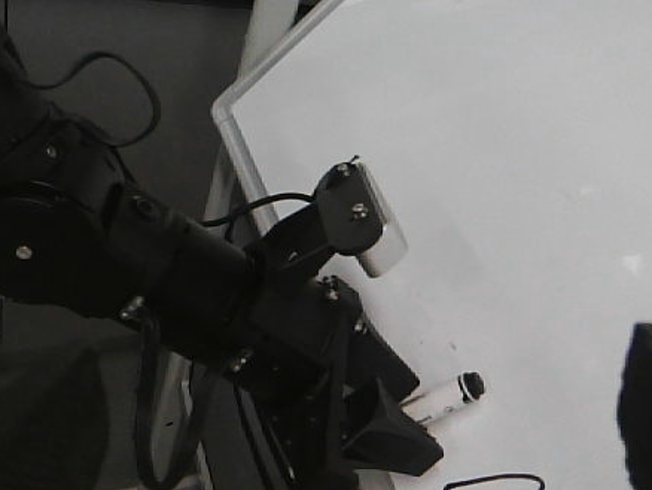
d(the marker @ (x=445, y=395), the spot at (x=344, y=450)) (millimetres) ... 87
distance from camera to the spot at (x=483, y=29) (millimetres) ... 498
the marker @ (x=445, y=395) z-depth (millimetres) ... 418
